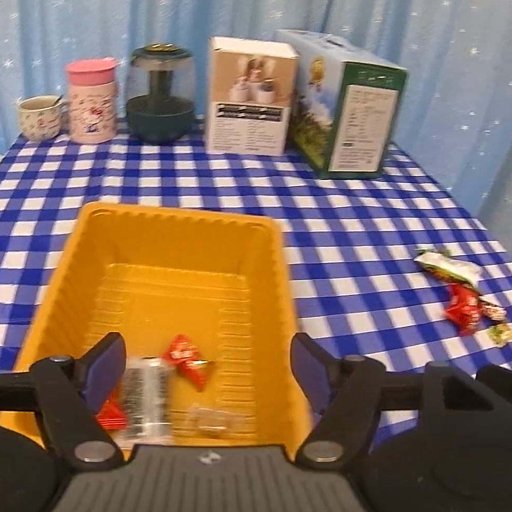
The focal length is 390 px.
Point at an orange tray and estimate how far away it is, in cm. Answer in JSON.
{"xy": [148, 274], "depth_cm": 43.3}
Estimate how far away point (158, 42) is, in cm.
82.6
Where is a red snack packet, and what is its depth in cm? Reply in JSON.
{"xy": [183, 354], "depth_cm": 33.1}
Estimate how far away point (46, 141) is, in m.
0.659
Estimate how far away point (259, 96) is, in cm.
60.5
